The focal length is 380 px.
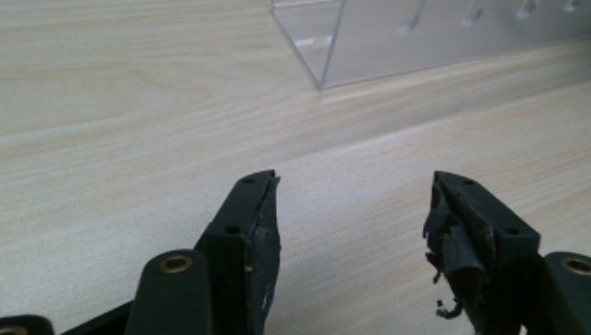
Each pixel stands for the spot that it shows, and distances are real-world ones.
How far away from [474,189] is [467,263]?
0.023 meters

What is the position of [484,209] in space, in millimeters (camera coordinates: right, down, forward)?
(41, 9, 78)

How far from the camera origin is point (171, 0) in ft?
0.685

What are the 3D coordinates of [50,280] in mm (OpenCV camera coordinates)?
(-76, 35, 120)

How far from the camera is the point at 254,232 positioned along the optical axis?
0.253 feet

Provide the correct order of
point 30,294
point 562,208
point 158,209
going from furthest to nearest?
point 562,208
point 158,209
point 30,294

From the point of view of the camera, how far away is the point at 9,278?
0.119 m

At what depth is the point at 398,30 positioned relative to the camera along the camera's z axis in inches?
6.62

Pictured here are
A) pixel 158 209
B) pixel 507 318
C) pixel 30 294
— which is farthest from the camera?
pixel 158 209

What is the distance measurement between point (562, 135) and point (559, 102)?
28 mm

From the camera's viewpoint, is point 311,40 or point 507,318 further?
point 311,40

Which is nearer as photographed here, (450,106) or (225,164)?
(225,164)

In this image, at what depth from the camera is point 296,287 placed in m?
0.128

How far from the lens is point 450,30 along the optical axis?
7.22 inches

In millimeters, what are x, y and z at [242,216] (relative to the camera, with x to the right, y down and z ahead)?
(-11, 10, 78)

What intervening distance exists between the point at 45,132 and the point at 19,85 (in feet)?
0.095

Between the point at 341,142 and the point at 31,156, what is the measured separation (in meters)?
0.120

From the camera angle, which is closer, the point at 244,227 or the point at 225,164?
the point at 244,227

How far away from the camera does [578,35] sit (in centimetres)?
24.8

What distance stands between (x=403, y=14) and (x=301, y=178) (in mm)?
84

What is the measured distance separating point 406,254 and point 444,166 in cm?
5.1

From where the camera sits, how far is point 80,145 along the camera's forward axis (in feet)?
0.490

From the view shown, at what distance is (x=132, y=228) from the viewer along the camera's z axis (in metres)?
0.133
